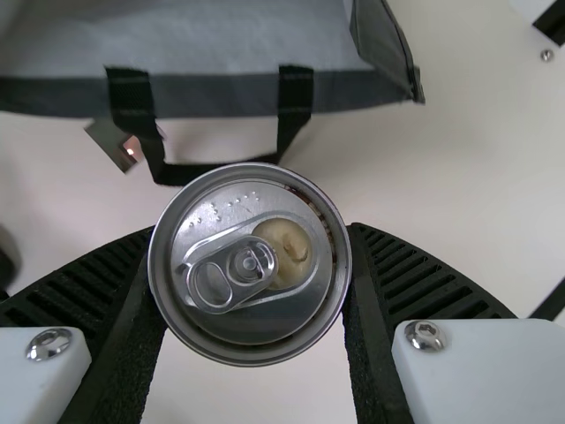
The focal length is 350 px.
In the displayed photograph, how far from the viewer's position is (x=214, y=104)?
0.238m

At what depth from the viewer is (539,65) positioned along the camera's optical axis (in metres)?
0.375

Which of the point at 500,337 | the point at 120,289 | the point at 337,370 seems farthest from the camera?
the point at 337,370

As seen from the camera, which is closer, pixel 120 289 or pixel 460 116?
pixel 120 289

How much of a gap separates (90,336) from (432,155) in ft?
1.166

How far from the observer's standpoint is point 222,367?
324 mm

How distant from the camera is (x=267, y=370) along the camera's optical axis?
32.4cm

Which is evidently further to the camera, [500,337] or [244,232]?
[244,232]

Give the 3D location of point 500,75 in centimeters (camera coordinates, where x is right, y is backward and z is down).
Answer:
(23.7, -37.3, -14.8)

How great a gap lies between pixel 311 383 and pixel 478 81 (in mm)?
357

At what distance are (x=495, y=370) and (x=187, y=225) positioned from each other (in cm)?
7.6

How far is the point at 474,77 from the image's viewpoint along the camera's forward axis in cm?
37.3

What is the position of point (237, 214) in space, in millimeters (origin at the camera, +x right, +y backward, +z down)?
(-13, -96, 1)

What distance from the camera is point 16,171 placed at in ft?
1.160

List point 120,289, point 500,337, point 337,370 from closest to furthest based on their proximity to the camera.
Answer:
point 500,337, point 120,289, point 337,370

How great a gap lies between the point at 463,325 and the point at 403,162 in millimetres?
313

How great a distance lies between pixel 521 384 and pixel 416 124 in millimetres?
346

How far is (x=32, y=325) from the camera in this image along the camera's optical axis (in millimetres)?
72

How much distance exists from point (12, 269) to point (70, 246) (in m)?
0.059

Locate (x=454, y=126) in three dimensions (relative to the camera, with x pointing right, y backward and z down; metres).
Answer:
(0.181, -0.364, -0.089)

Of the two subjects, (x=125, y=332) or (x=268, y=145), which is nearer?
(x=125, y=332)

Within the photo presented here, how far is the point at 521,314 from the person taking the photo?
0.332 m

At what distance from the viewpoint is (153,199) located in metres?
0.350
